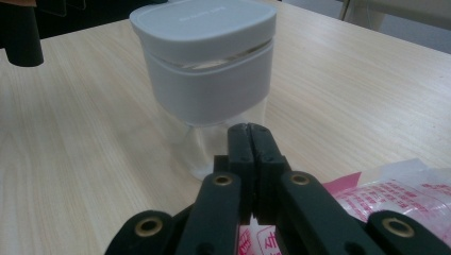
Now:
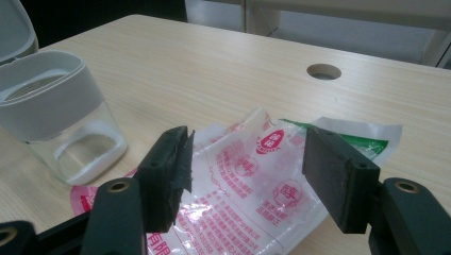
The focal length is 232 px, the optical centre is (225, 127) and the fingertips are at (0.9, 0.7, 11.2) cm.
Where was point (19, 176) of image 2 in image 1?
[139, 147]
